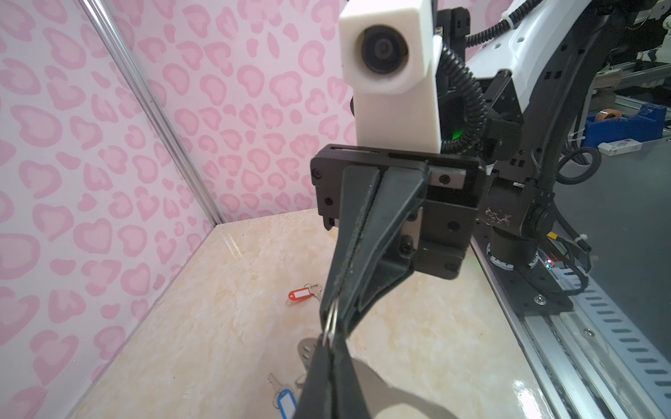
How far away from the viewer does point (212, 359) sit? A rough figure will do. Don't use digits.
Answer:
Forty-three centimetres.
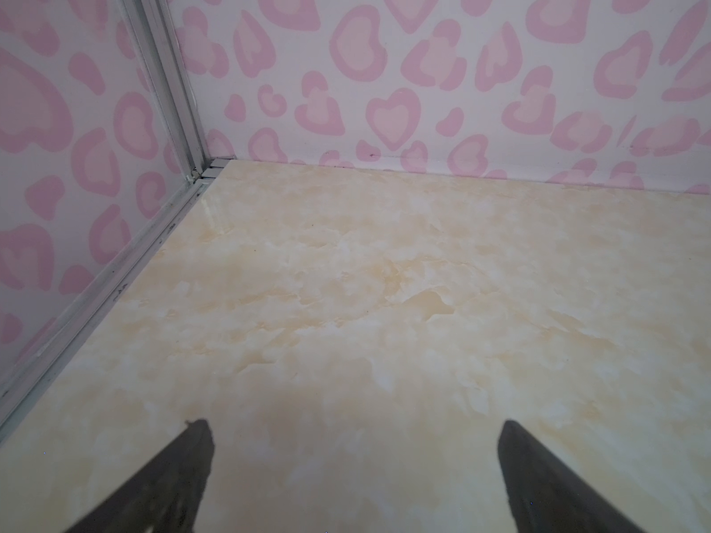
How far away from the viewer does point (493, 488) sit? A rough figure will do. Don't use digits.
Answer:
Seventeen centimetres.
